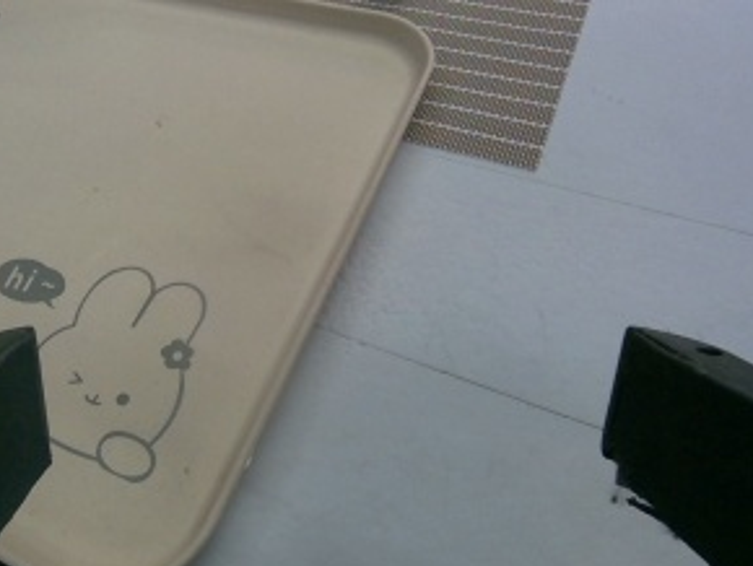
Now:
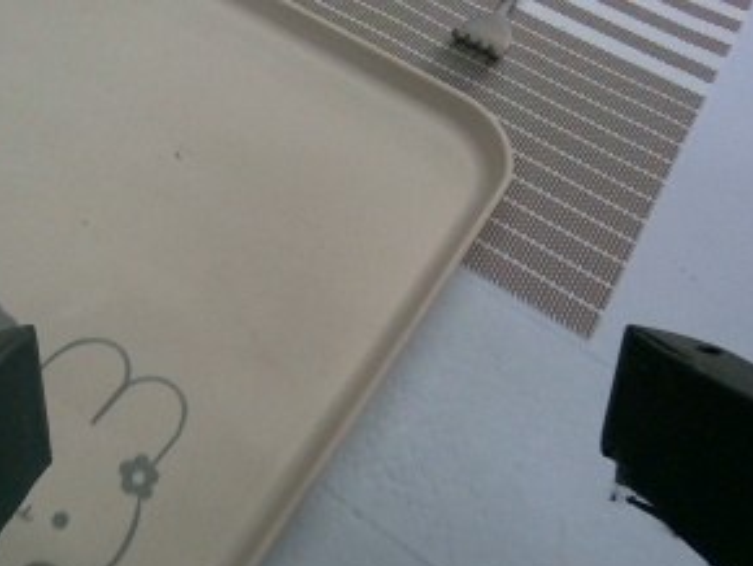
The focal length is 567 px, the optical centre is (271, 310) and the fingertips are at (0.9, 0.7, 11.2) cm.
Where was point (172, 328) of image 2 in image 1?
[181, 245]
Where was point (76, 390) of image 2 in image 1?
[115, 307]
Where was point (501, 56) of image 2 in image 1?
out of view
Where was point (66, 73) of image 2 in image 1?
[58, 90]
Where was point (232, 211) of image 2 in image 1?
[211, 152]
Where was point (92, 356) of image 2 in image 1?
[122, 281]
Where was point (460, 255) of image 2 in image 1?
[399, 137]
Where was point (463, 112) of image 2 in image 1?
[385, 27]
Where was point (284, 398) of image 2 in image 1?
[282, 273]
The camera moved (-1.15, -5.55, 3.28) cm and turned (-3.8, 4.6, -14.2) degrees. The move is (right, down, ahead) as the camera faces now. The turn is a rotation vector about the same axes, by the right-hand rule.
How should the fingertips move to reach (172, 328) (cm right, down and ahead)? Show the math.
In image 1: (181, 245)
Lens distortion: small
Corrected for the turn = (181, 245) rotated by (3.8, -4.6, 14.2) degrees = (157, 179)
Disparity in y = 179 - 328 = -149 px
Pixels from centre = 179 - 310 = -131 px
Depth = (focal length · move down - pixels from centre · move ahead) / disparity = (567 · (-5.55) - (-131) · 3.28) / (-149) = (-3146.85 - (-429.68)) / (-149) = -2717.17 / (-149) = 18.2 cm
Right of the camera = (x - centre x) · depth / focal length = (172 - 271) · 18.2 / 567 = -3.2 cm
Down from the camera = (y - centre y) · depth / focal length = (328 - 310) · 18.2 / 567 = 0.6 cm
From the fingertips = (right, down, depth) - fingertips = (-3.2, 0.6, 18.2) - (0.9, 0.7, 11.2) = (-4.1, -0.1, 7.0) cm
Between the fingers? no
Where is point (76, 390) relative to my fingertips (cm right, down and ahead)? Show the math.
In image 1: (115, 307)
Lens distortion: small
Corrected for the turn = (115, 307) rotated by (3.8, -4.6, 14.2) degrees = (75, 224)
Disparity in y = 224 - 390 = -166 px
Pixels from centre = 224 - 310 = -86 px
Depth = (focal length · move down - pixels from centre · move ahead) / disparity = (567 · (-5.55) - (-86) · 3.28) / (-166) = (-3146.85 - (-282.08)) / (-166) = -2864.77 / (-166) = 17.3 cm
Right of the camera = (x - centre x) · depth / focal length = (76 - 271) · 17.3 / 567 = -5.9 cm
Down from the camera = (y - centre y) · depth / focal length = (390 - 310) · 17.3 / 567 = 2.4 cm
From the fingertips = (right, down, depth) - fingertips = (-5.9, 2.4, 17.3) - (0.9, 0.7, 11.2) = (-6.8, 1.7, 6.1) cm
Between the fingers? no
